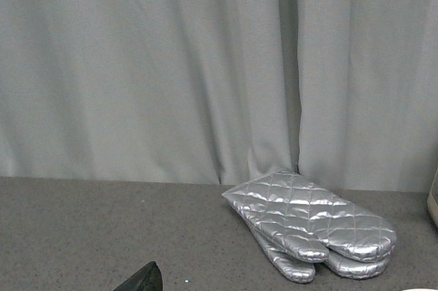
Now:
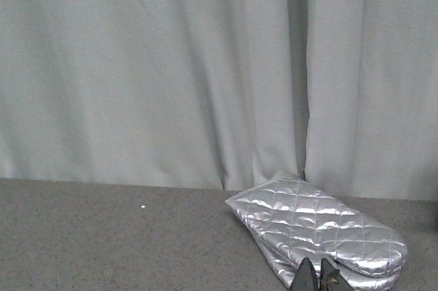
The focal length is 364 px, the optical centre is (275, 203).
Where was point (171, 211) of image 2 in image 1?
[169, 205]
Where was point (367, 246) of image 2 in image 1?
[358, 233]
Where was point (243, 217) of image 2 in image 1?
[240, 208]
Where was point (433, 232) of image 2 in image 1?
[423, 221]
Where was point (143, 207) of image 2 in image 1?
[142, 201]
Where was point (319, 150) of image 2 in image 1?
[312, 144]
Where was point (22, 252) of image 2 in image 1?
[26, 245]
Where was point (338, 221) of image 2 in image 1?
[330, 211]
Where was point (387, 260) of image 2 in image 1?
[377, 246]
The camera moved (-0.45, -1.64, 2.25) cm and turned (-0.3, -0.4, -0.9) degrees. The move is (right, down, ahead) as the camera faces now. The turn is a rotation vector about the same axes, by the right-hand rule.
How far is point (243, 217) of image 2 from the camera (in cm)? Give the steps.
In image 1: (240, 208)
Lens distortion: small
With the camera's turn undone = (240, 208) rotated by (0.3, 0.4, 0.9) degrees = (243, 206)
Shift in y = 206 - 217 = -11 px
Pixels from centre = 206 - 203 = 3 px
Depth = (focal length * move down - pixels from centre * move ahead) / shift = (364 * (-1.64) - 3 * 2.25) / (-11) = (-596.96 - 6.75) / (-11) = -603.71 / (-11) = 54.9 cm
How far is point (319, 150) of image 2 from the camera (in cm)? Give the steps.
In image 1: (312, 144)
Lens distortion: small
With the camera's turn undone = (312, 144) rotated by (0.3, 0.4, 0.9) degrees = (316, 143)
Shift in y = 143 - 150 = -7 px, too small to triangulate
Depth ~ 61.8 cm
